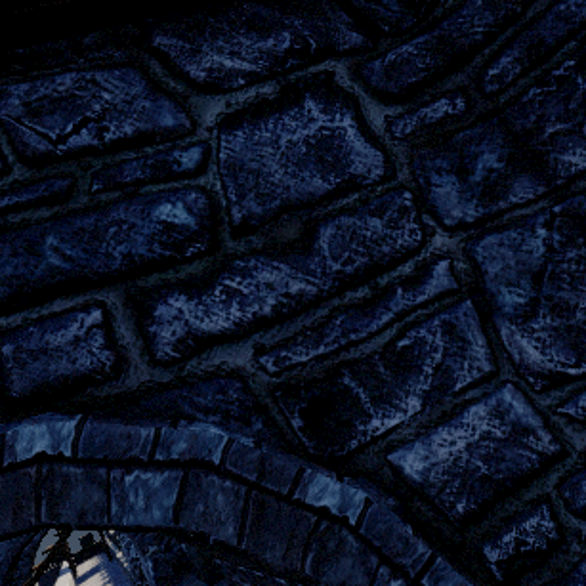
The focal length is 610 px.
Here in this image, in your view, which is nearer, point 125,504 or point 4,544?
point 125,504

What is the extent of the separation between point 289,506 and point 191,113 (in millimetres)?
1566

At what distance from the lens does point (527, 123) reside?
9.33 feet

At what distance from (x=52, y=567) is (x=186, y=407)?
65.7 meters

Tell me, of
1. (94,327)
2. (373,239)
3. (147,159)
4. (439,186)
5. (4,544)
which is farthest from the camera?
(4,544)

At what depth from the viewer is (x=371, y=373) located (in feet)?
8.01

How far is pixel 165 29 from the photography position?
2652mm

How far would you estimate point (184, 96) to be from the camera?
2.57m

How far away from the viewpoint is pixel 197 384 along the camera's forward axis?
7.28 ft

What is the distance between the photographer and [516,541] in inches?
95.2

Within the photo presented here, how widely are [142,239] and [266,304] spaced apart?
0.54m

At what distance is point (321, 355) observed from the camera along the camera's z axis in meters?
2.40

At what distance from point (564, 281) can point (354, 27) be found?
5.01 ft

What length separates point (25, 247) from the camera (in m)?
2.16

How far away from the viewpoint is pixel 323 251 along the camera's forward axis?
2.54 metres

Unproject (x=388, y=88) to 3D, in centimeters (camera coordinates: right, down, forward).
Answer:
(46, -100, 293)

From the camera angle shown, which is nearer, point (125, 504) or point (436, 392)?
point (125, 504)

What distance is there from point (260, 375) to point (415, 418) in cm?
59

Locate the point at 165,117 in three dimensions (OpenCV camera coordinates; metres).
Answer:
(-0.55, -0.76, 2.51)

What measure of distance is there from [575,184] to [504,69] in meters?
0.60

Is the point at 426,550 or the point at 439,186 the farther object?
the point at 439,186

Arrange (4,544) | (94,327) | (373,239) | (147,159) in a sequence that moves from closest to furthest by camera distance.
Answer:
(94,327), (147,159), (373,239), (4,544)

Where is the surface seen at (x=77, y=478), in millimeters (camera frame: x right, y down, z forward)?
(-667, 550, 1922)
